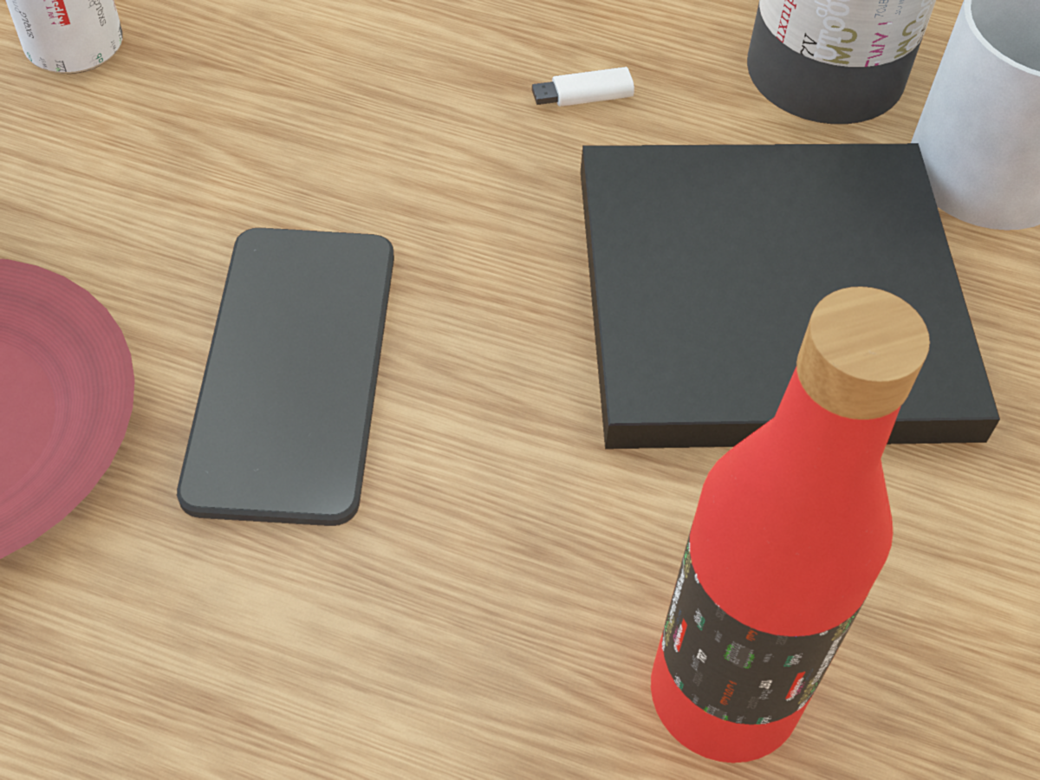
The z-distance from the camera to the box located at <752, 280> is 618 mm.
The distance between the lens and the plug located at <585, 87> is 706 mm.
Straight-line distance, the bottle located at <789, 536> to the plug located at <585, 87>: 385 mm.
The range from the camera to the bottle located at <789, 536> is 381 mm.
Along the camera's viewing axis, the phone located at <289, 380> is 593 mm out.
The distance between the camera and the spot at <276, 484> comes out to 562 mm.
